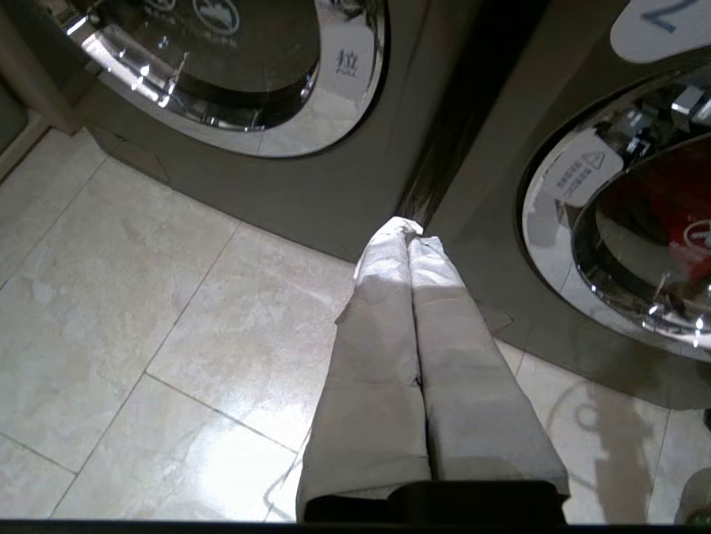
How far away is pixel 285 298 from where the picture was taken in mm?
1071

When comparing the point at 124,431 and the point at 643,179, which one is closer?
the point at 643,179

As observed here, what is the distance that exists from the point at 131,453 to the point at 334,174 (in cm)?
68.5

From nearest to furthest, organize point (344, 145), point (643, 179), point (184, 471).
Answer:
point (643, 179), point (344, 145), point (184, 471)

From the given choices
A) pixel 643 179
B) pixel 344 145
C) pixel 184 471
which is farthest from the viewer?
pixel 184 471

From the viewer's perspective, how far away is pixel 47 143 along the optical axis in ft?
3.902

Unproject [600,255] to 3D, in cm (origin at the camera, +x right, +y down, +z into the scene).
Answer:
(31.6, -1.5, 61.7)

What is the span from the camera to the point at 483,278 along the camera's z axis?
0.815 metres

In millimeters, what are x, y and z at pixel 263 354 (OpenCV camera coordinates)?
(-197, 187, 1024)

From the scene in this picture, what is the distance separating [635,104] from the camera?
1.333 ft

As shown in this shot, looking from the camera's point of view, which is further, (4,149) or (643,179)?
(4,149)

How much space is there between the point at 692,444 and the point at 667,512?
15.4 cm

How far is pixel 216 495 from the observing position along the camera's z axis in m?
0.925

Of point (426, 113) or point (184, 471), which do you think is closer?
point (426, 113)

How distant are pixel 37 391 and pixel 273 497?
1.740ft

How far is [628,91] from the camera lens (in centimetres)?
40.0

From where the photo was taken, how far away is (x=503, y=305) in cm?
88.1

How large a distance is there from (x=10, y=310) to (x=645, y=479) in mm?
1382

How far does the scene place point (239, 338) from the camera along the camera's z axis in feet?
3.394

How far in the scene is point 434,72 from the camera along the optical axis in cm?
50.1

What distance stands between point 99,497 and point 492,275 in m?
0.847

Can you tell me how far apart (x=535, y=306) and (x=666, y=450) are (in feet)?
1.627

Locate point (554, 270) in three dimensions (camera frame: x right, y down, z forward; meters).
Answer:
(0.282, 0.005, 0.679)
